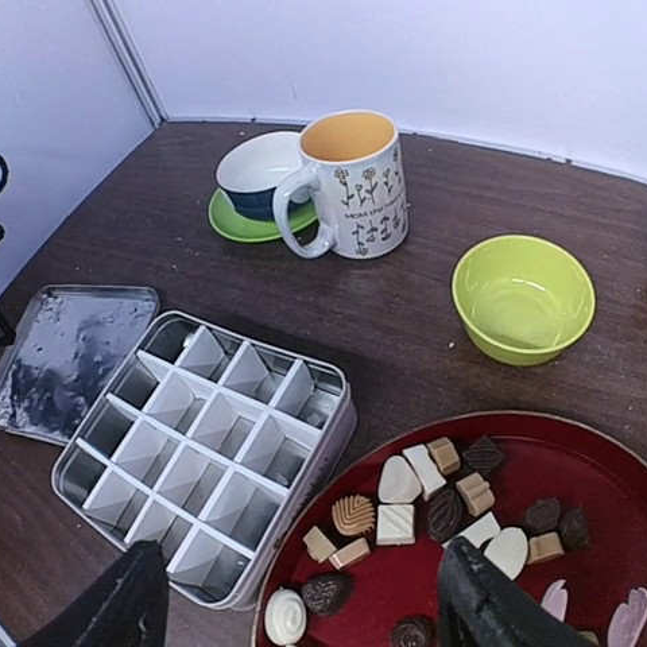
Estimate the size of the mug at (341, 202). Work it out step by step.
Physical size ≈ 13.3 cm
Opposite edges: (341, 113), (341, 254)
Size in pixels = 254 − 113 = 141 px
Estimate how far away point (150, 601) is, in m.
0.083
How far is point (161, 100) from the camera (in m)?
0.759
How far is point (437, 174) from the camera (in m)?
0.490
